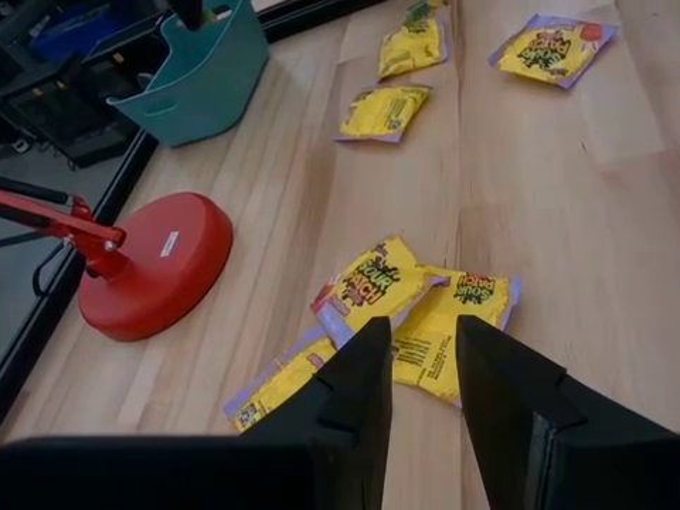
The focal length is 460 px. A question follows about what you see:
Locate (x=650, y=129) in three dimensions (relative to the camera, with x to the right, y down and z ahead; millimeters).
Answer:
(207, -84, 288)

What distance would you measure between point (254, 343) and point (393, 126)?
211 mm

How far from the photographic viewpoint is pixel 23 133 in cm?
344.3

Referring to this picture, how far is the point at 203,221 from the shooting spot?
1.313ft

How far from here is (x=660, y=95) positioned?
0.986ft

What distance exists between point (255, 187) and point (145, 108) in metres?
0.180

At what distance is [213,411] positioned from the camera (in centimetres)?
31.1

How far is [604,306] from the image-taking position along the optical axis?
235 mm

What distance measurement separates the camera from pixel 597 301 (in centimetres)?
23.9

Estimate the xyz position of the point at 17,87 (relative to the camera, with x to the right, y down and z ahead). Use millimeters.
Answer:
(-1743, -911, 2618)

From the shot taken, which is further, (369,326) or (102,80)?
(102,80)

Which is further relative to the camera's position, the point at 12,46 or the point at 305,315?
the point at 12,46

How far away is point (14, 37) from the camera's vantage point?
2872 mm

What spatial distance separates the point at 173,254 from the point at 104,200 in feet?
0.668

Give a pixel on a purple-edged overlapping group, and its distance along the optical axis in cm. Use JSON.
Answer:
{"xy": [401, 306], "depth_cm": 27.3}

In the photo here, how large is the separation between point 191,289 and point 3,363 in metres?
0.192

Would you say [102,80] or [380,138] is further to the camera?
[102,80]

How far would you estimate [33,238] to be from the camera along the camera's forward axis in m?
2.648
